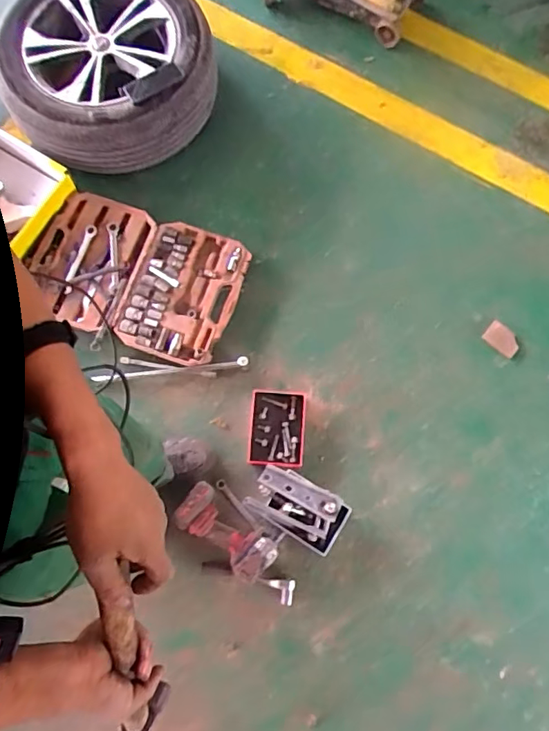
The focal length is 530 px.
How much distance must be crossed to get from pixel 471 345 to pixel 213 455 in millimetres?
766

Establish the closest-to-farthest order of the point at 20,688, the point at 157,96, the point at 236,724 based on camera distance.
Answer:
the point at 20,688
the point at 236,724
the point at 157,96

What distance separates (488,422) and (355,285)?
1.701 ft

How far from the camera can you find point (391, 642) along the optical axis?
1295 millimetres

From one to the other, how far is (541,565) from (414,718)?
1.576 ft

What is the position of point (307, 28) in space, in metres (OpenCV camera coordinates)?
(0.101, -1.033, 1.627)

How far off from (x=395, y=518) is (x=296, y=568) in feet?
0.928

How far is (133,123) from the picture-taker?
1363 mm

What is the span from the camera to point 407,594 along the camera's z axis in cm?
132.7

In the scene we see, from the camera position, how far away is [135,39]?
4.637ft

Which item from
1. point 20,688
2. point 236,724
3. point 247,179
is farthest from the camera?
point 247,179

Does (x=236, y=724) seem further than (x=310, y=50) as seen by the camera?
No

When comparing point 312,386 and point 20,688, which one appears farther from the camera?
point 312,386

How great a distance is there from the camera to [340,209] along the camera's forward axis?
1.517 m

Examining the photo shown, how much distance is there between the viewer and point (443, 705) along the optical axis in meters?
1.241

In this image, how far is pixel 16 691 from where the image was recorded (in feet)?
1.546

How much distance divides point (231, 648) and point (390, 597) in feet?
1.341

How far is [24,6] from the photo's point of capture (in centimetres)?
146.3

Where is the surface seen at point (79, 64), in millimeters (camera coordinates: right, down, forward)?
(-521, -803, 1417)

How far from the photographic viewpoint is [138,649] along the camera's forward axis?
55.0 centimetres

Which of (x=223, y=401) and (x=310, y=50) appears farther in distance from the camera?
(x=310, y=50)

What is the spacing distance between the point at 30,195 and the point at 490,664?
1.732 metres

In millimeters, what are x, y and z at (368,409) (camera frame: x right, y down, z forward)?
(249, 117, 1409)
